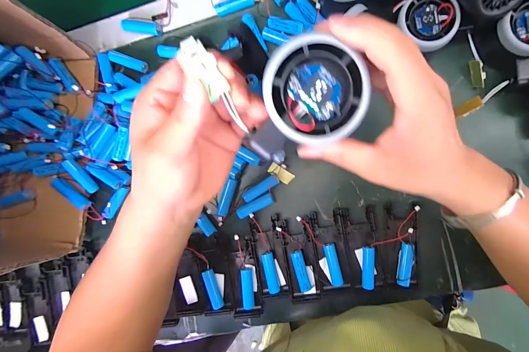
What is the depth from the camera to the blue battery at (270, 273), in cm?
33.6
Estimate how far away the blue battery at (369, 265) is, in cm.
32.3
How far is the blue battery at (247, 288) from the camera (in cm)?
34.0
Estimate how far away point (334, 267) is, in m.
0.322
